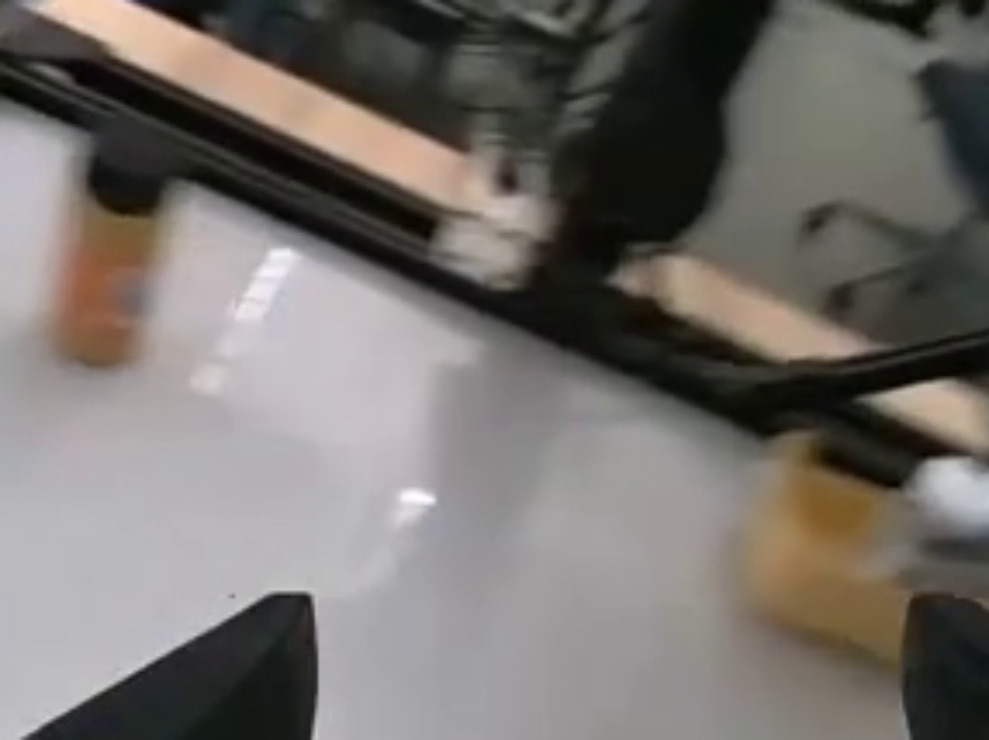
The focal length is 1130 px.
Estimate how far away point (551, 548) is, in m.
0.581
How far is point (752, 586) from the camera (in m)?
0.622
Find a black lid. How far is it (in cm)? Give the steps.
Location: (133, 157)
Opposite edges: (98, 203), (153, 132)
Size in the image = sqrt((153 - 98)^2 + (203 - 132)^2) = 90 px
Physical size: about 4.1 cm
Depth = focal length * physical size / size in the image = 1130 * 4.1 / 90 = 51.5 cm
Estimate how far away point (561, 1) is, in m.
3.062
